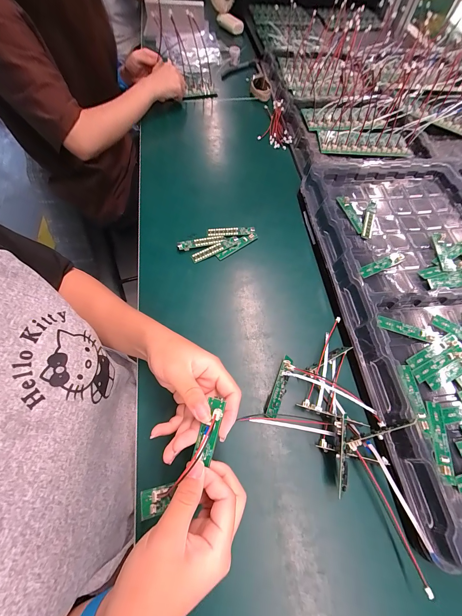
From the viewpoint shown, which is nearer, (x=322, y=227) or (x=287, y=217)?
(x=322, y=227)

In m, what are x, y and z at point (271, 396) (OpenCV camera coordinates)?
(0.052, 0.113, 0.302)

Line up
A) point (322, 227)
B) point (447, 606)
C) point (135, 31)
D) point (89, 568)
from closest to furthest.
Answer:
point (89, 568) → point (447, 606) → point (322, 227) → point (135, 31)

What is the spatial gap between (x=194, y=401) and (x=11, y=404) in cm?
12.9

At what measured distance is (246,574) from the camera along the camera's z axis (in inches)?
9.23

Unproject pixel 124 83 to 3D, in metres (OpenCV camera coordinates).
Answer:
(-0.274, -0.581, 0.680)

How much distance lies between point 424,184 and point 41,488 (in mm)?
707

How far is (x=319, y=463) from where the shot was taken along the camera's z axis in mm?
281

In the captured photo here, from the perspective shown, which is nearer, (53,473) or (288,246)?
(53,473)

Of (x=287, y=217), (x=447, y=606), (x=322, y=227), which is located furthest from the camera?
(x=287, y=217)

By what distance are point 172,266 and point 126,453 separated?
27.4 centimetres

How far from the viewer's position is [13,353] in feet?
0.60

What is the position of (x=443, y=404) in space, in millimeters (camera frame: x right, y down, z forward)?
(258, 118, 282)

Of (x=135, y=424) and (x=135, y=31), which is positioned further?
(x=135, y=31)

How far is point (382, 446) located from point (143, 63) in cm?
92.7

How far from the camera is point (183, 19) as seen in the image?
2.177ft

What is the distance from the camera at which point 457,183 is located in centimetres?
44.8

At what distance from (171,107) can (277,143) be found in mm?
285

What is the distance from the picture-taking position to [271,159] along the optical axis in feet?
1.83

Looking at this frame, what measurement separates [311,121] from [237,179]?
0.25m

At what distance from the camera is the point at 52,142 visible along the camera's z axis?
0.55 m

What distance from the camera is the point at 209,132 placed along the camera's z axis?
0.60 m

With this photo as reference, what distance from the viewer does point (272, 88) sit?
0.66 meters
